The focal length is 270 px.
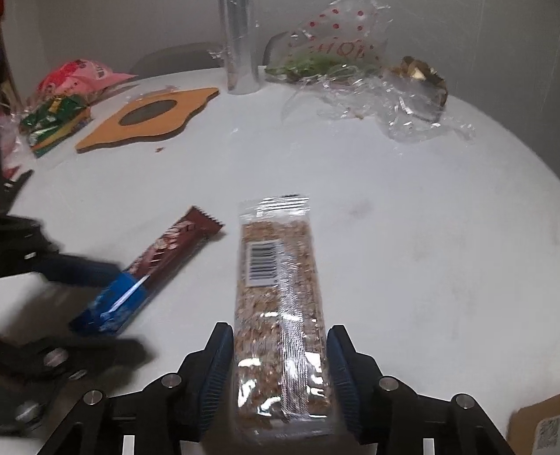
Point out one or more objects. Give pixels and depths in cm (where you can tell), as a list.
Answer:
- chocolate bar (154, 266): 14.3 cm
- dotted bag (334, 43): 31.2 cm
- clear plastic tube (237, 30)
- clear-wrapped oat bar (281, 311)

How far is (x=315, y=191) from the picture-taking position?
0.206 meters

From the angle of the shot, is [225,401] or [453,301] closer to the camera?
[225,401]

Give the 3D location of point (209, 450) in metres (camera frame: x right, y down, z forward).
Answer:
(-0.031, 0.096, 0.085)

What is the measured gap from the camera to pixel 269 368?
0.352 feet

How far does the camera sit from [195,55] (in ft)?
2.340

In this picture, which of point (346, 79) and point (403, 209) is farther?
point (346, 79)

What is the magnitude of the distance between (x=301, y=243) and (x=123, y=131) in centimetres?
30.6

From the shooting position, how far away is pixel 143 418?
53 millimetres

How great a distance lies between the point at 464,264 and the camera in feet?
0.508

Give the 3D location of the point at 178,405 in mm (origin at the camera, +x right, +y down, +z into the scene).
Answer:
(-31, 52, 64)

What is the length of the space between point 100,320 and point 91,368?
41 mm

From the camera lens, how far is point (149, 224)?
7.30 inches

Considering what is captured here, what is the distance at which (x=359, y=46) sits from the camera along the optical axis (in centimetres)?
30.9

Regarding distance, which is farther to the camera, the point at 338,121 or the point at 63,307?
the point at 338,121

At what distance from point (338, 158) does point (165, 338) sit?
20.5cm

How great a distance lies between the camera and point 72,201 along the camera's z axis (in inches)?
8.59

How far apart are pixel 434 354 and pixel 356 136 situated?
23.2 centimetres
